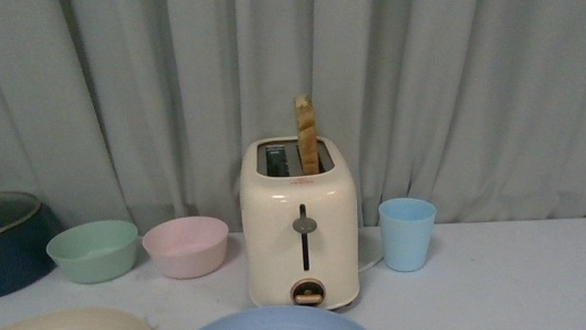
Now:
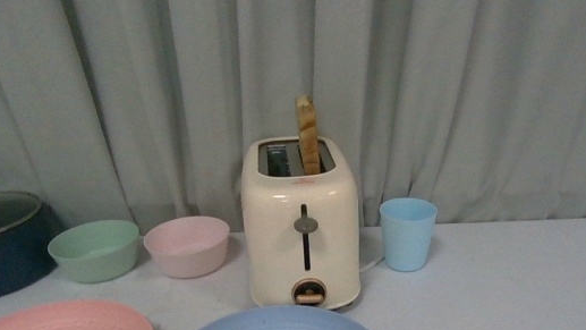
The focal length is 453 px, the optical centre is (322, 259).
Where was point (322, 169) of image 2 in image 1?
[321, 169]
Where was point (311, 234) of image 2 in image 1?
[310, 234]
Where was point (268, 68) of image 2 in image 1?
[266, 68]
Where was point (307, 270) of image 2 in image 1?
[306, 270]
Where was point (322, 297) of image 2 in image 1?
[321, 297]
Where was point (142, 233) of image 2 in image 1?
[141, 233]
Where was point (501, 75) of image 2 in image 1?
[500, 75]
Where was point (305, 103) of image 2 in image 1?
[304, 103]
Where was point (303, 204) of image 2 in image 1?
[302, 204]
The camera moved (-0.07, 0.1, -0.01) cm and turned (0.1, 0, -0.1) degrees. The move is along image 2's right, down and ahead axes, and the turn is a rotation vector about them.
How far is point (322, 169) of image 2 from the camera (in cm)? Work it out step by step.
Match in image 1: (321, 169)
Lens distortion: small
With the camera's turn undone = (321, 169) rotated by (-0.1, 0, 0.1) degrees = (321, 170)
Disparity in x = 321 - 322 = -1 px, too small to triangulate
Depth by eye: about 53.8 cm
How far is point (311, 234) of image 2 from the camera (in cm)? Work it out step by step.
Match in image 1: (310, 234)
Lens distortion: small
With the camera's turn undone = (310, 234) rotated by (-0.1, 0, 0.1) degrees = (310, 235)
Disparity in x = 310 - 311 = -1 px, too small to triangulate
Depth by eye: about 48.0 cm
